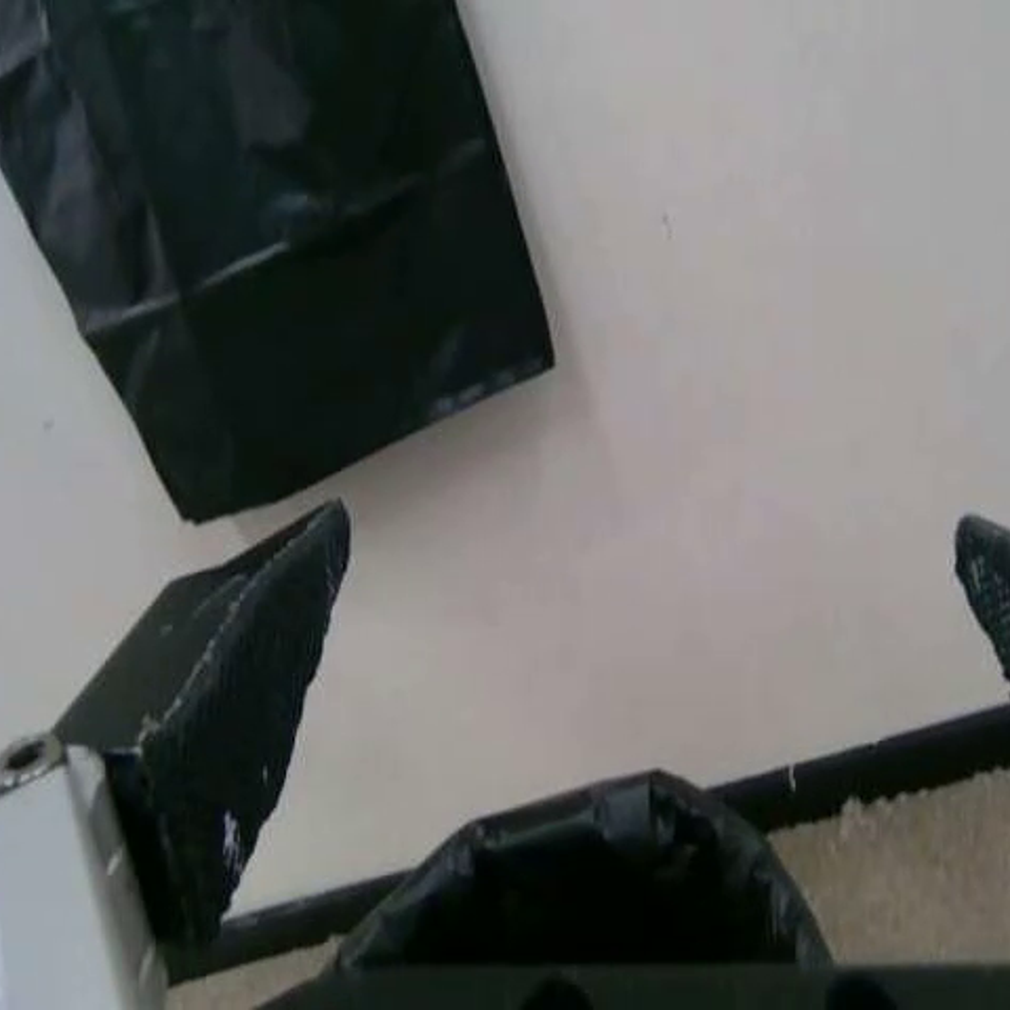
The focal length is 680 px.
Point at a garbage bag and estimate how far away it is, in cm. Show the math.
Pixel: (261, 188)
Endpoints: (55, 271), (492, 133)
Apparent span = √((492 - 55)² + (271 - 133)²) = 458 px
Physical span ≈ 29.9 cm
Distance from the camera = focal length · physical span / apparent span = 680 · 29.9 / 458 = 44.4 cm
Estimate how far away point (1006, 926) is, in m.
0.533
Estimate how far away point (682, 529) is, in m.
0.550
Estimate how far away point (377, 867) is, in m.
0.732
